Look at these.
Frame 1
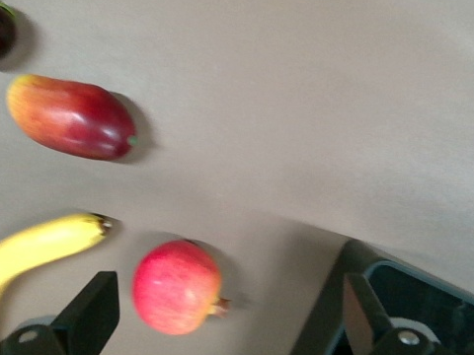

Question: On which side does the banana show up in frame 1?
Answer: left

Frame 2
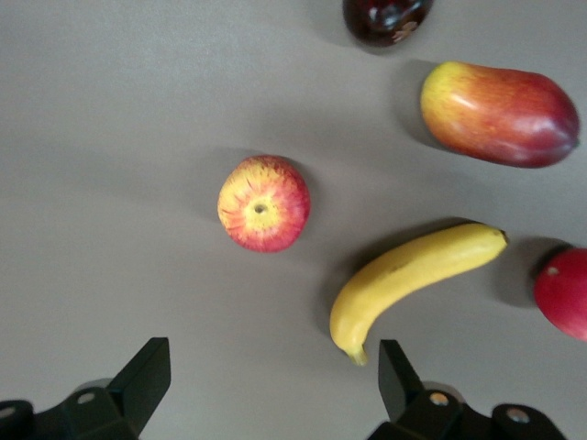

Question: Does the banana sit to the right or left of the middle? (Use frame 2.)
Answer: right

